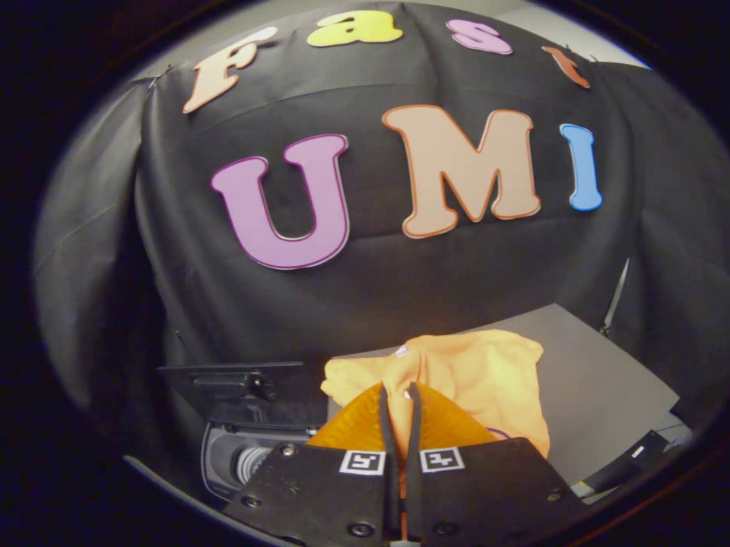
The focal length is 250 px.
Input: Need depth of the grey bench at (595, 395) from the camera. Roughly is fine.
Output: about 6in
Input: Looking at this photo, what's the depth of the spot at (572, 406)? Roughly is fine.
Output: about 6in
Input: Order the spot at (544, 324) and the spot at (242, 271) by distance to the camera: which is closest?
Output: the spot at (544, 324)
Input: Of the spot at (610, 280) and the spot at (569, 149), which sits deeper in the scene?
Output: the spot at (610, 280)
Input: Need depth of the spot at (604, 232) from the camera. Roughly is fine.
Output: about 19in
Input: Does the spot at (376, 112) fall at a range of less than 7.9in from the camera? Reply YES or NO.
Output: NO
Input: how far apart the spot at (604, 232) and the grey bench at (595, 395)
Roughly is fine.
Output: about 26in
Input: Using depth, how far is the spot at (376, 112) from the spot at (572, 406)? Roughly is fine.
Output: about 24in
